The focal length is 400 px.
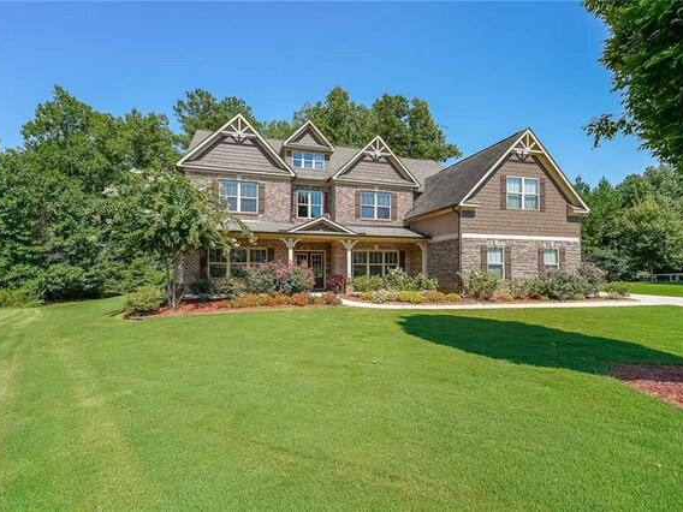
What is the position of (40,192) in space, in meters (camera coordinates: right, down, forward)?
(-18.35, -3.85, 24.24)

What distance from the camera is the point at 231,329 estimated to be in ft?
36.6

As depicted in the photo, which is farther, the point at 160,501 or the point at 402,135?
the point at 402,135

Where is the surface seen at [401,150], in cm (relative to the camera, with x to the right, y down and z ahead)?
(664, -1180, 4543)

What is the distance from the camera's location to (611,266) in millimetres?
36903

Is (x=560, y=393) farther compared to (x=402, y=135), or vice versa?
(x=402, y=135)

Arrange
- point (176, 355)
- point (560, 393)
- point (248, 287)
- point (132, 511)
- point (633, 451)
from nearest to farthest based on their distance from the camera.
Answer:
point (132, 511) → point (633, 451) → point (560, 393) → point (176, 355) → point (248, 287)

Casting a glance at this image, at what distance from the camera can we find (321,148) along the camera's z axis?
78.2 feet

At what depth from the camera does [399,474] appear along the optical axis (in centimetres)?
376

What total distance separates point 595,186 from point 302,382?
57.9 meters

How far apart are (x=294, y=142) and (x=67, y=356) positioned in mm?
17335

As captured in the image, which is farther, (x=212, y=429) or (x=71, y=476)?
(x=212, y=429)

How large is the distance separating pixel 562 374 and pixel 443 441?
11.6ft

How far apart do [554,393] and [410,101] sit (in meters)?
45.0

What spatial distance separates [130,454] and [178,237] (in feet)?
38.2

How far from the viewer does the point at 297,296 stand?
54.7 ft

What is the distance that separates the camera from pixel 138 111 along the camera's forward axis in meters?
40.8

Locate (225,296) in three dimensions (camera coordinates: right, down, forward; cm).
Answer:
(-518, 179, 1793)

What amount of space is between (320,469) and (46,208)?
91.1 feet

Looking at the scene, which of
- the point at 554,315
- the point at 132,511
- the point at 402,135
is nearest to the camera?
the point at 132,511

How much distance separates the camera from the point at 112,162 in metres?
39.1

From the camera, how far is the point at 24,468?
3.98 metres

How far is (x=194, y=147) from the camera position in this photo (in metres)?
21.2
